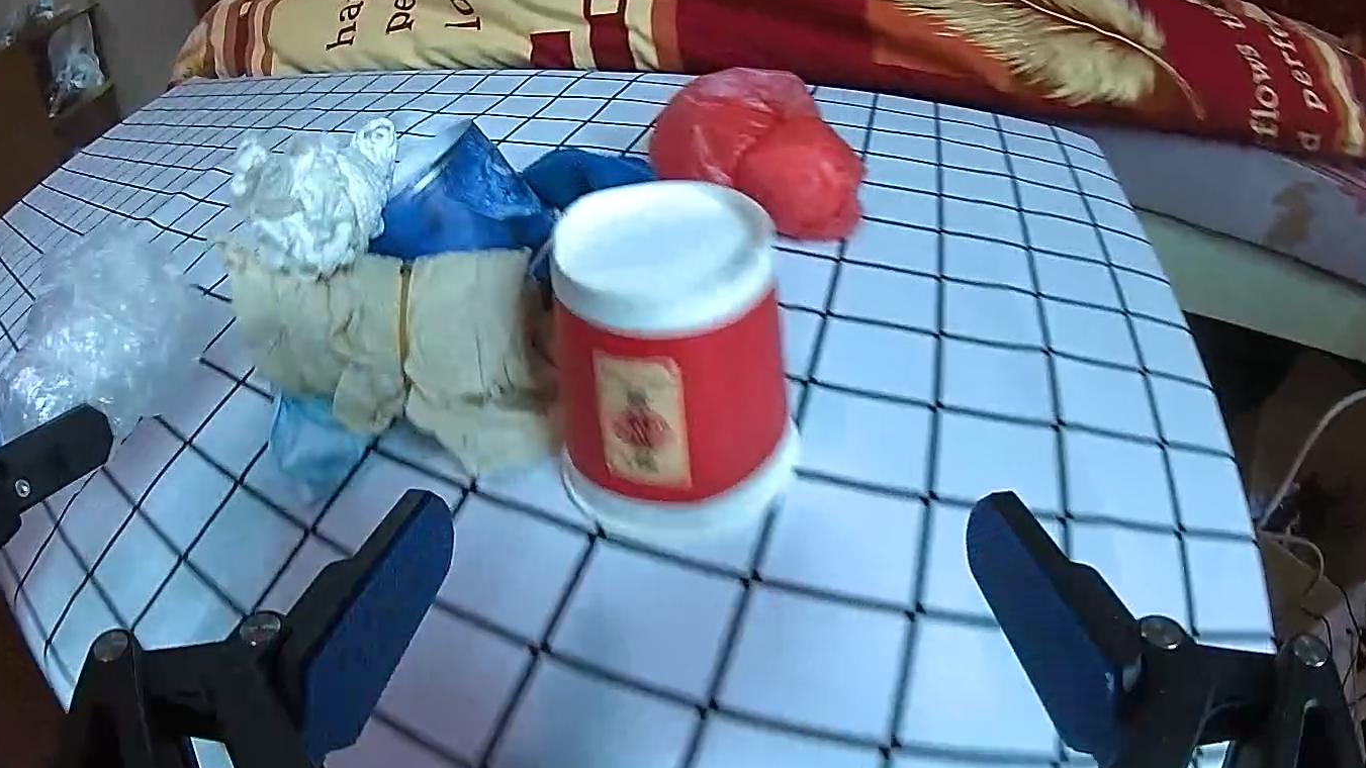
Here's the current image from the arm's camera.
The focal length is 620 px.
To crop away whatever lies beyond the red paper cup, on the side opposite the white tissue ball, which edge of the image would you trim, right or left?
=> right
Suppose someone rolled the red paper cup directly at the white tissue ball. Would it head toward the right or left of the photo?
=> left
Were the light blue mask exchanged with an item placed at the very middle of the picture, in which direction, right or left, would the item be carried?
=> left
